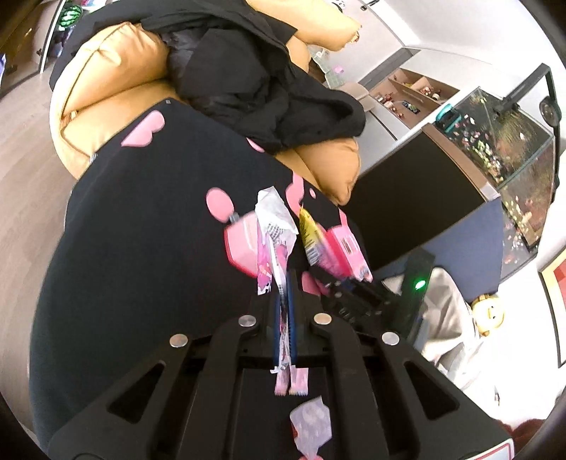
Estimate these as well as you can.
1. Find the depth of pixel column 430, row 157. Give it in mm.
605 mm.
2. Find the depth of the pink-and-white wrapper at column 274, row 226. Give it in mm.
123 mm.
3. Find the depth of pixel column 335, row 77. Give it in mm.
1825 mm.
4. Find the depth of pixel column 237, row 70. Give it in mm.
326 mm.
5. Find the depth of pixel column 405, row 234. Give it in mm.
580 mm.
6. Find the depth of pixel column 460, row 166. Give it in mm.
481 mm.
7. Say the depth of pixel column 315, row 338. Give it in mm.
70 mm.
